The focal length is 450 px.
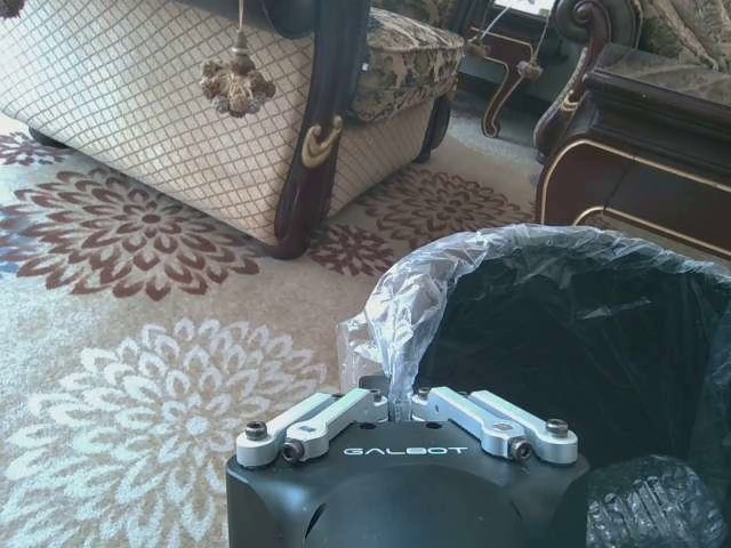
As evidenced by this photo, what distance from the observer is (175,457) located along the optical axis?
597 millimetres

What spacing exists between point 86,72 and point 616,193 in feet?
3.501

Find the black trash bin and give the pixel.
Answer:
(549, 331)

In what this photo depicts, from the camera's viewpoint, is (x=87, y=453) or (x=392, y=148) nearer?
(x=87, y=453)

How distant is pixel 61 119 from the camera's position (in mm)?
1025

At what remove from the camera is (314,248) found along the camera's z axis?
105.9 centimetres

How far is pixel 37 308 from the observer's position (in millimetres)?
747

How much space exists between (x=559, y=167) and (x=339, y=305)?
0.479 m

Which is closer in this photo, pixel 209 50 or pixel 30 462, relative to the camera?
pixel 30 462

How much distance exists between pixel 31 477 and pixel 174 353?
0.244 metres

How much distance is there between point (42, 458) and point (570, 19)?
1.982 meters

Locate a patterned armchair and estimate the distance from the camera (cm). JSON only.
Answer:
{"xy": [170, 104], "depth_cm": 89.2}

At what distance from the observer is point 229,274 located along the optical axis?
919 millimetres

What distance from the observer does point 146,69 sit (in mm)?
881

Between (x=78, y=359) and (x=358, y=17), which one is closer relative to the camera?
(x=78, y=359)

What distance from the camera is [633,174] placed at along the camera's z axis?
71.8cm

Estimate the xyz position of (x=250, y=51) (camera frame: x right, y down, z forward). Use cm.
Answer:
(-19.7, -38.7, 75.7)

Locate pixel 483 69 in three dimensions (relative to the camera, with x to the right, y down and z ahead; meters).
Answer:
(0.672, -1.221, 2.584)

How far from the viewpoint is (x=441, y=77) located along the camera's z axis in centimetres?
115.0
